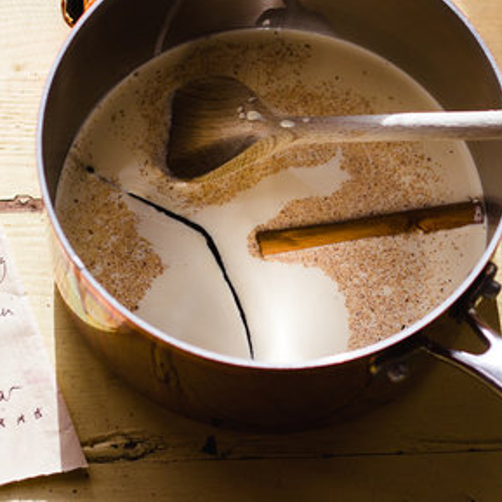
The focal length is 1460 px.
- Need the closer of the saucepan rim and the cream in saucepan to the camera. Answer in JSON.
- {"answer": "saucepan rim"}
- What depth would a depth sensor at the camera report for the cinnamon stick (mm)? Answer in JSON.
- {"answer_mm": 581}
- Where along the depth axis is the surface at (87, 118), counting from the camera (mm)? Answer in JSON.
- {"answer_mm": 593}
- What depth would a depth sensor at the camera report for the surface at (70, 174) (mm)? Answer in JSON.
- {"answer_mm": 580}
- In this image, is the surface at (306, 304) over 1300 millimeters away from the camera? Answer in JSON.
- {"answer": false}
